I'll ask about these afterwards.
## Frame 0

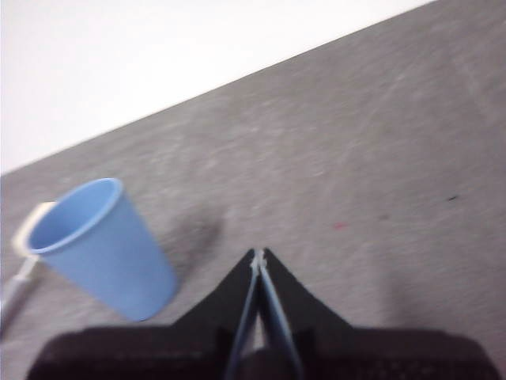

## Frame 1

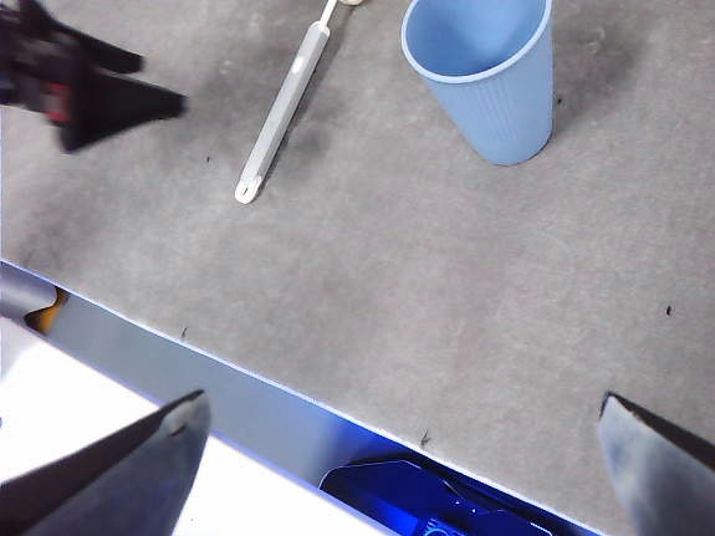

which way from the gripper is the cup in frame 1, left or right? Right.
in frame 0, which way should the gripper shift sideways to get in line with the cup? Left.
